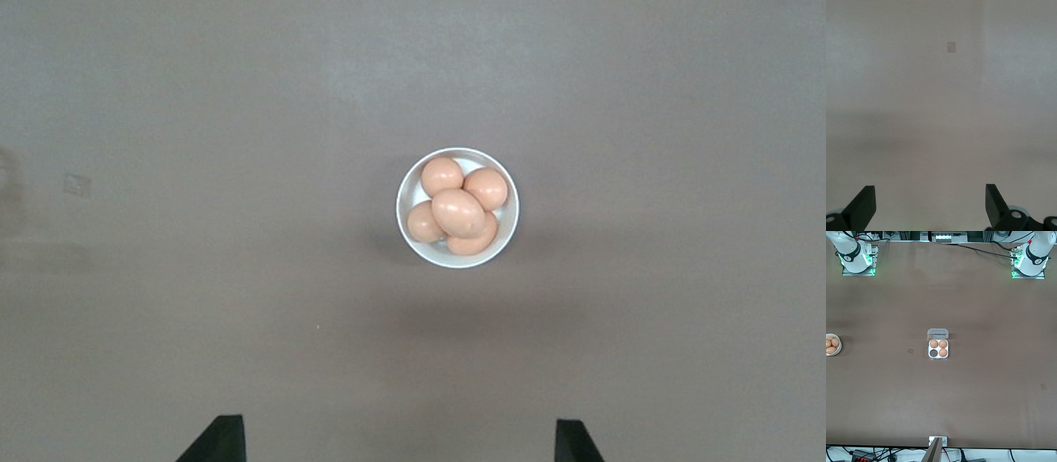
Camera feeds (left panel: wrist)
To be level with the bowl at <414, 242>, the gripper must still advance 371 mm.
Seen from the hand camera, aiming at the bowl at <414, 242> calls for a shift up.
